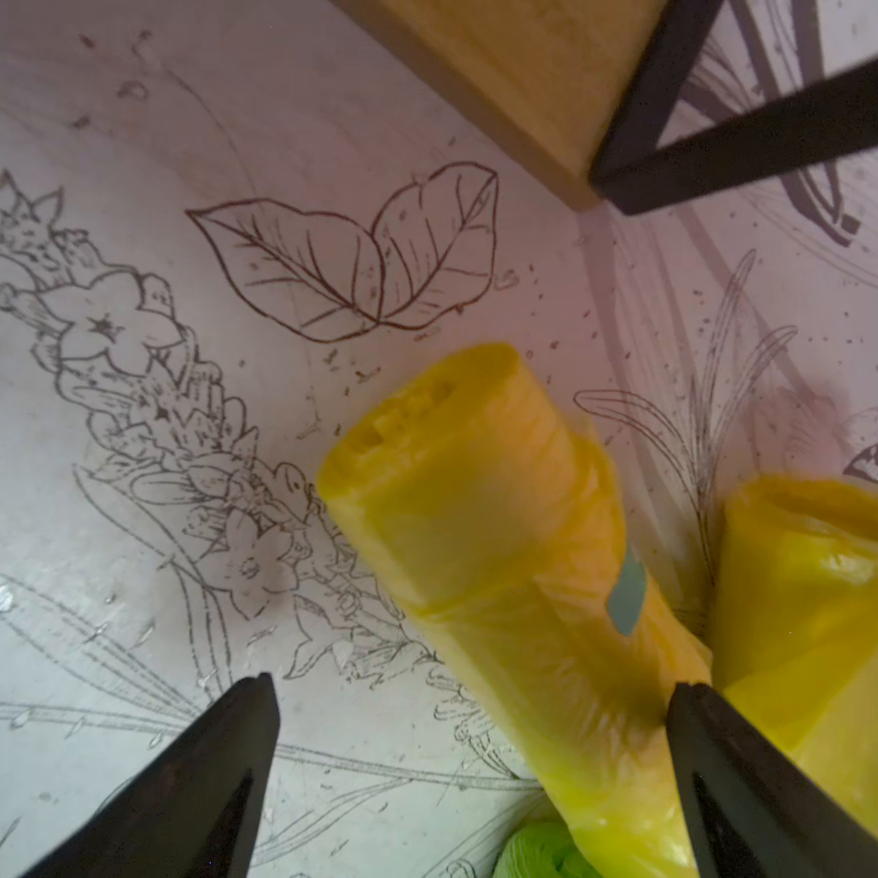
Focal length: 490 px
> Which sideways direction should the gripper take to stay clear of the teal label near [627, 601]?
left
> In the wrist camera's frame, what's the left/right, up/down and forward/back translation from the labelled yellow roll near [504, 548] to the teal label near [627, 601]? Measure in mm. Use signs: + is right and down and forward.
(23, 12, 11)
